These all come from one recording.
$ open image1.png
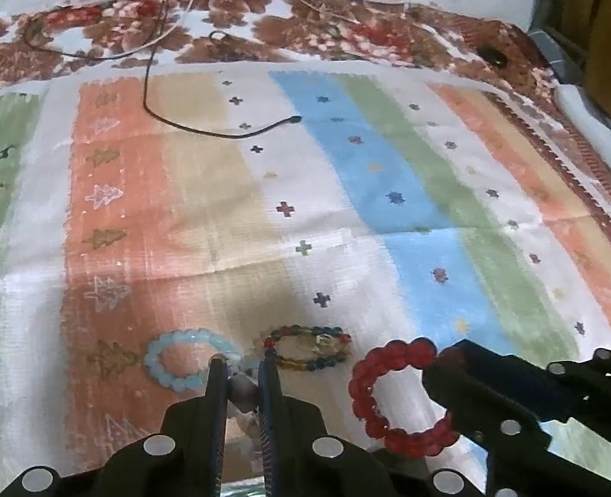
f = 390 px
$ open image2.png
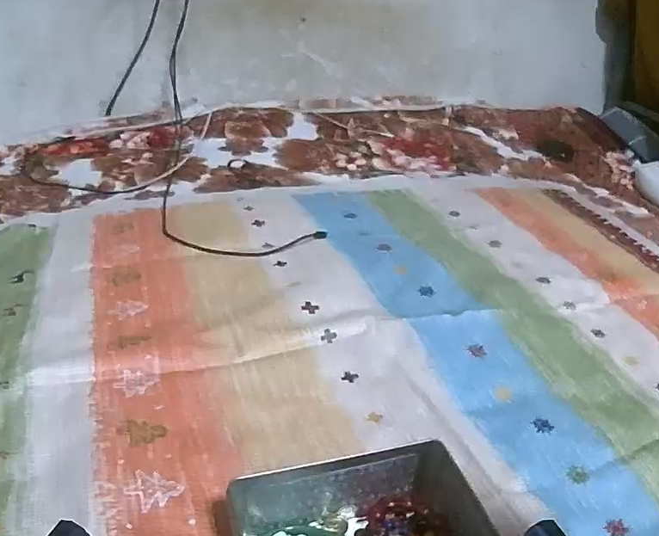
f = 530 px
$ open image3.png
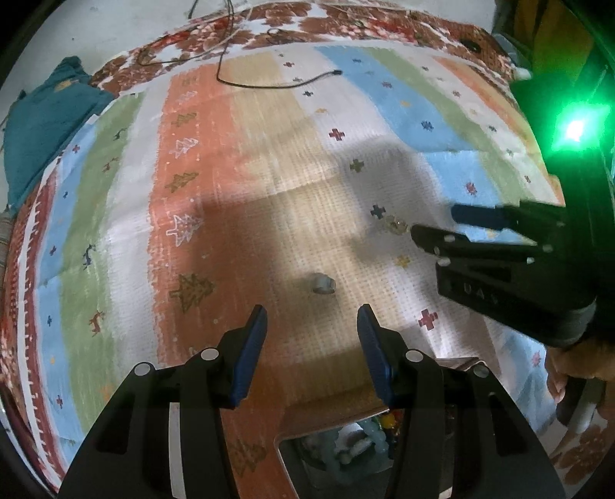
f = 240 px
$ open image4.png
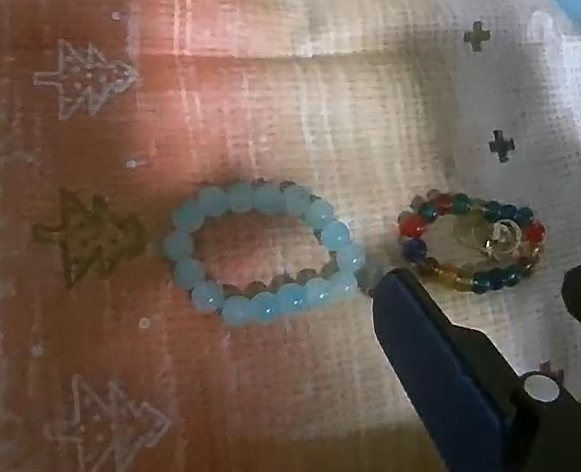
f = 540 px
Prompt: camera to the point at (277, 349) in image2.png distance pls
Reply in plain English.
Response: Close to 49.8 cm.

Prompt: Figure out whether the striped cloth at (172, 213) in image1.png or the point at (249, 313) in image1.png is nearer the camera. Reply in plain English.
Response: That's the point at (249, 313) in image1.png.

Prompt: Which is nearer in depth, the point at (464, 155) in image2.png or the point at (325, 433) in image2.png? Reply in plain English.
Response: The point at (325, 433) in image2.png is nearer the lens.

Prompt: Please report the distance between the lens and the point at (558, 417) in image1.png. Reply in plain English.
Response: Around 11.3 cm.

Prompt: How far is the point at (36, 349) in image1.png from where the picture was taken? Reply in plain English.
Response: About 25.6 cm from the camera.

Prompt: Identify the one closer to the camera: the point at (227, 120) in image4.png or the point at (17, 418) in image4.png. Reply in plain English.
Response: The point at (17, 418) in image4.png is closest.

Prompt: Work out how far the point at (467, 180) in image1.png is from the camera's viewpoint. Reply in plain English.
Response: 54.1 cm, roughly.

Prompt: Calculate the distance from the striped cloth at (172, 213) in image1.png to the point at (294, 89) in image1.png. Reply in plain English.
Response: I'd say 33.1 cm.

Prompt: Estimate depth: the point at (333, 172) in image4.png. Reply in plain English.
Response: I'd estimate 21.8 cm.

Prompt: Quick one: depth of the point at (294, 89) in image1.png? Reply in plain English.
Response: 59.9 cm from the camera.

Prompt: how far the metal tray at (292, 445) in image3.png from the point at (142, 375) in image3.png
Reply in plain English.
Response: Around 14.0 cm.

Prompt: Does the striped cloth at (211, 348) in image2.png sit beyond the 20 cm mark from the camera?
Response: yes

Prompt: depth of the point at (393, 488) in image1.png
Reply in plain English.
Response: 6.6 cm or so.

